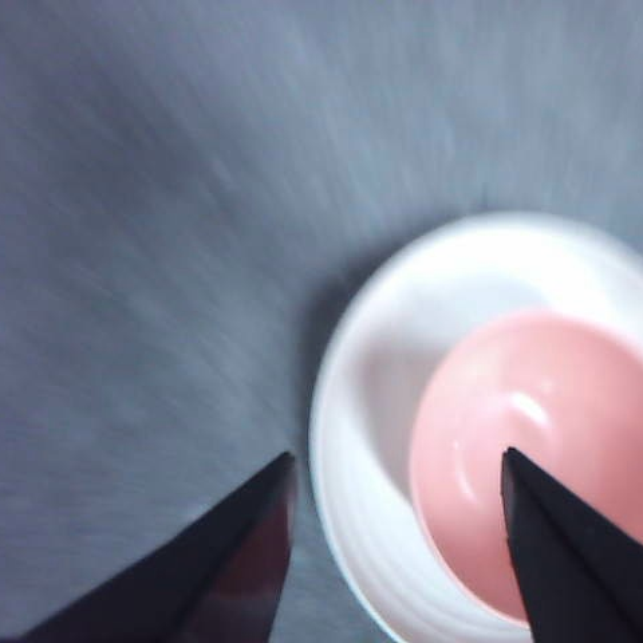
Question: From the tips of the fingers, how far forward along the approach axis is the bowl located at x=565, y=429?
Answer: approx. 15.1 cm

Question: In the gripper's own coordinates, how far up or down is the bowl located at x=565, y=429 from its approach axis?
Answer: down 8.0 cm

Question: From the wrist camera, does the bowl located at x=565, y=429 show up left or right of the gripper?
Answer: right

